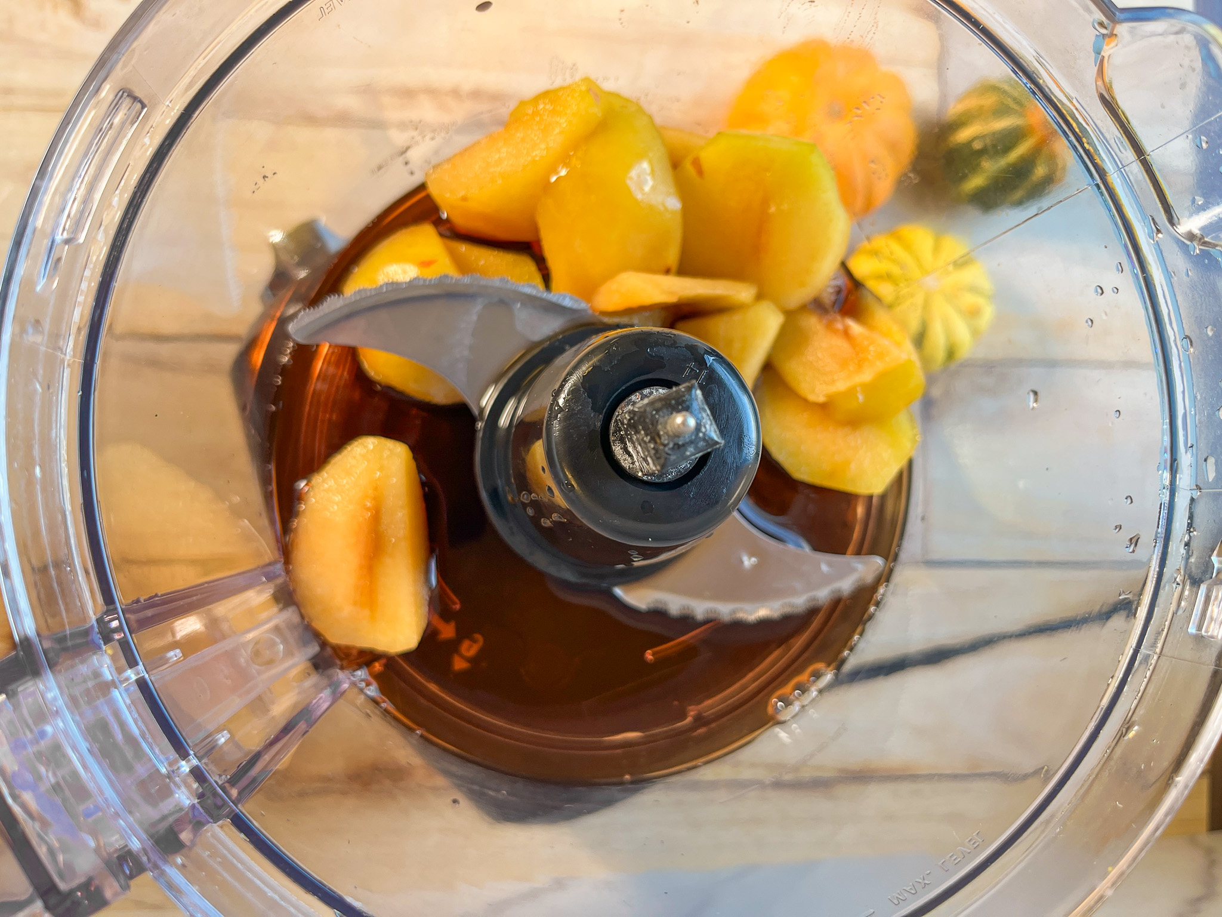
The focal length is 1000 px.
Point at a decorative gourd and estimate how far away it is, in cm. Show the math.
Location: (835, 115)
Edge pixels: (761, 66), (908, 164)
Size in pixels = sqrt((908 - 761)^2 + (164 - 66)^2) = 177 px
Physical size: about 5.2 cm
Distance from the camera = focal length * physical size / size in pixels = 1000 * 5.2 / 177 = 29.4 cm
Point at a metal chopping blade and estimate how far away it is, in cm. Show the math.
Location: (474, 365)
Edge pixels: (382, 286), (807, 609)
Size in pixels = sqrt((807 - 382)^2 + (609 - 286)^2) = 534 px
Physical size: about 14.0 cm
Distance from the camera = focal length * physical size / size in pixels = 1000 * 14.0 / 534 = 26.2 cm
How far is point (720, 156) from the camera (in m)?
0.255
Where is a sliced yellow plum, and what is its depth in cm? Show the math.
Location: (364, 549)
Edge pixels: (362, 437), (364, 647)
Size in pixels = sqrt((364 - 362)^2 + (647 - 437)^2) = 210 px
Physical size: about 5.6 cm
Distance from the camera = focal length * physical size / size in pixels = 1000 * 5.6 / 210 = 26.7 cm
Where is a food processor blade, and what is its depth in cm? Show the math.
Location: (445, 325)
Edge pixels: (289, 325), (589, 323)
Size in pixels = sqrt((589 - 289)^2 + (325 - 323)^2) = 300 px
Physical size: about 7.7 cm
Distance from the camera = focal length * physical size / size in pixels = 1000 * 7.7 / 300 = 25.7 cm
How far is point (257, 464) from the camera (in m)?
0.287
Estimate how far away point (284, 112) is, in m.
0.277
